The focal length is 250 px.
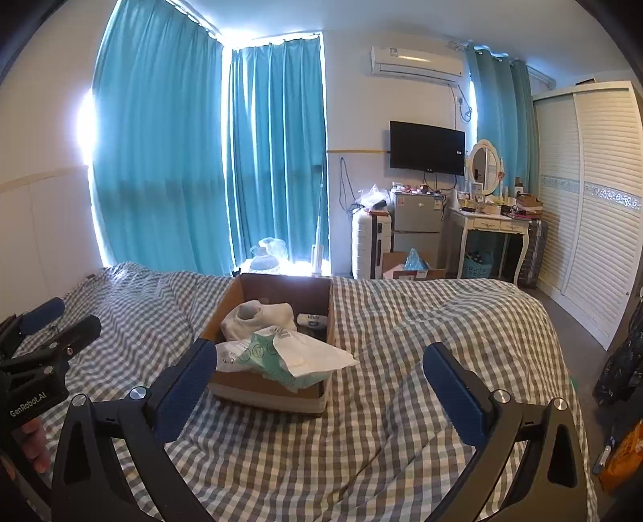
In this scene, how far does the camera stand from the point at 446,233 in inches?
77.67

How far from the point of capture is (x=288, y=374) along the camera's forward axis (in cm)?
23.4

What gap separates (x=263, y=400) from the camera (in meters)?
0.304

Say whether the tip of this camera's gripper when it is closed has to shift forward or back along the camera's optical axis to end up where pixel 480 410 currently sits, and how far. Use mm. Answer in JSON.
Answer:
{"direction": "back", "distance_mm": 72}

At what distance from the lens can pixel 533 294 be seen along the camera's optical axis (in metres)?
1.670

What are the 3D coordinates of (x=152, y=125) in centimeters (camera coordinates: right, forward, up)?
(-99.7, 102.7, 85.5)

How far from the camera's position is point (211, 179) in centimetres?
179.9

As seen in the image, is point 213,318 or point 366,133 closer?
point 213,318

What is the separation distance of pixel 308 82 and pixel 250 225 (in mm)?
1510

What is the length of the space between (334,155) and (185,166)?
124.6 centimetres

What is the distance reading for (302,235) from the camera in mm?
2378

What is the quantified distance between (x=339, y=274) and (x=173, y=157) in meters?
1.779

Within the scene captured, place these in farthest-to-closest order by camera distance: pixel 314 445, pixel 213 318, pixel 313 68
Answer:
pixel 313 68, pixel 213 318, pixel 314 445

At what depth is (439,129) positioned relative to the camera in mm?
1743

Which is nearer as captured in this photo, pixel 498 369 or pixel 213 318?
pixel 498 369

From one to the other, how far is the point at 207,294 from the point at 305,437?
18.21 inches

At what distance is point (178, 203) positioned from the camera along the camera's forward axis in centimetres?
141.8

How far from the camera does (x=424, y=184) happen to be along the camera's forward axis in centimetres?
184.1

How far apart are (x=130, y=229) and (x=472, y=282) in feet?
5.015

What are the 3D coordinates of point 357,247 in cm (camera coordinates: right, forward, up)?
(28.4, 190.1, 17.3)

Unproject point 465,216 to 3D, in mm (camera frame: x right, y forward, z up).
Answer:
(1143, 1702, 420)

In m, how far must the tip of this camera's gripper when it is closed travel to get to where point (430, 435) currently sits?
0.229

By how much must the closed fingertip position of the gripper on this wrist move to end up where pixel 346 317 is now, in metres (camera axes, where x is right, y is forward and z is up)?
(0.053, 0.397, -0.066)

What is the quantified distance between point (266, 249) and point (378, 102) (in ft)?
5.255

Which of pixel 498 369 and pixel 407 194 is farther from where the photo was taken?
pixel 407 194

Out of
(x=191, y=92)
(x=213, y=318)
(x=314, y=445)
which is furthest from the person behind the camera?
(x=191, y=92)

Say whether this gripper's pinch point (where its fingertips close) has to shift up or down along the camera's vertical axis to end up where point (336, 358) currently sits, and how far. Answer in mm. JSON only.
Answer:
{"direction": "down", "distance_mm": 61}
